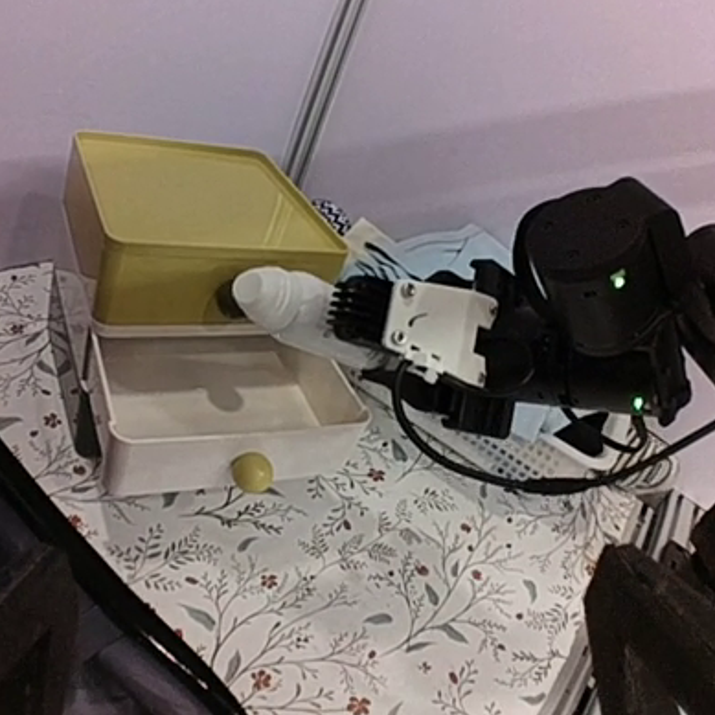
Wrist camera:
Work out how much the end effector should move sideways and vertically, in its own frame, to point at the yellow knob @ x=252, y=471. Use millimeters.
54 left, 210 down
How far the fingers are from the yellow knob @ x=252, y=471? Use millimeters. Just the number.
329
